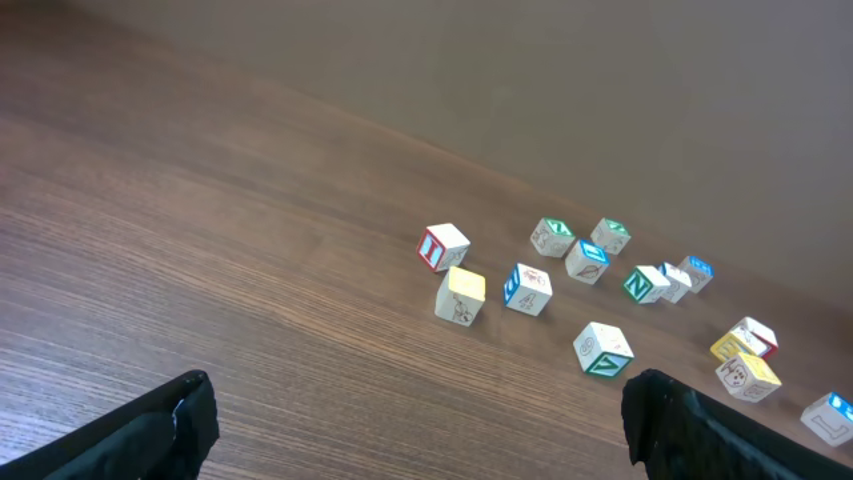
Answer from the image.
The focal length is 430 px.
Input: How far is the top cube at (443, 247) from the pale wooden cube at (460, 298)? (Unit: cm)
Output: 5.8 cm
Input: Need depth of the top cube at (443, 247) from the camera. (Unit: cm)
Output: 36.7 cm
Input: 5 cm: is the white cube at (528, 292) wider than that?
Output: no
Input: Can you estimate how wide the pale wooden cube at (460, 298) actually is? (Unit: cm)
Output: 3.3 cm
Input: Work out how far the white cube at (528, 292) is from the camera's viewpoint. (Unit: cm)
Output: 36.7 cm
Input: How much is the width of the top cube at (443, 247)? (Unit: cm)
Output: 4.3 cm
